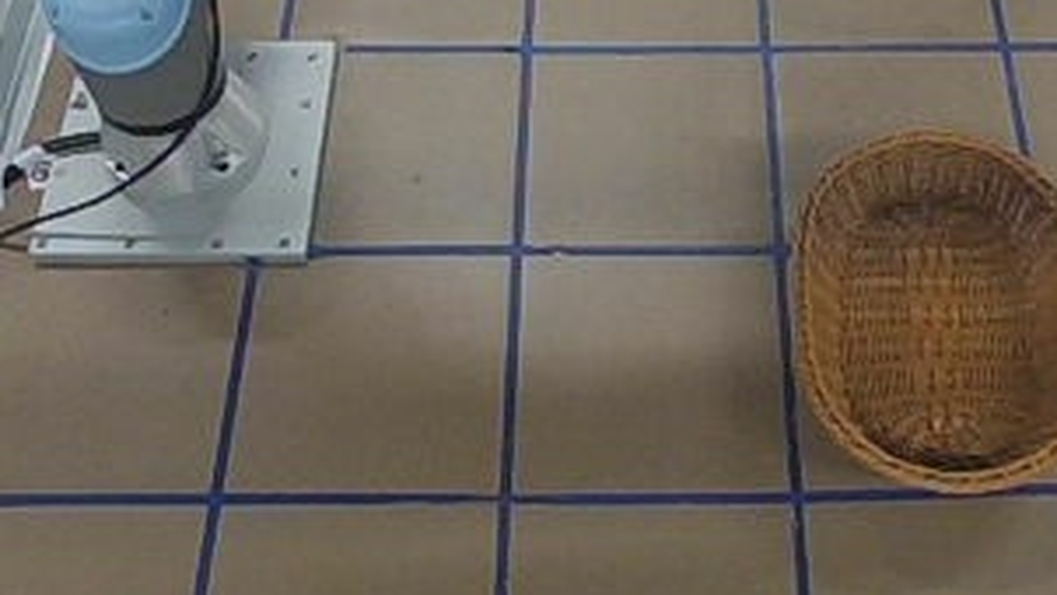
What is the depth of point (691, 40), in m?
1.30
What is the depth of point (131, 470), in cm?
107.8
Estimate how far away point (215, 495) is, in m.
1.07
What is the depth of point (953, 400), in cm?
108.3
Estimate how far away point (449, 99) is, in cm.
126.7
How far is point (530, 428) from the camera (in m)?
1.09
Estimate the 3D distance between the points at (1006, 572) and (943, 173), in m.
0.36
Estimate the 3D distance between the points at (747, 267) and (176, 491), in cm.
52.5
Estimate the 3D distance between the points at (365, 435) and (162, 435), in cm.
17.1
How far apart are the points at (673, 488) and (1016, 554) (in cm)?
28.0
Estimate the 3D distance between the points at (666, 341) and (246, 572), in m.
0.40
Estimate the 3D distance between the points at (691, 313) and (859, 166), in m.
0.20
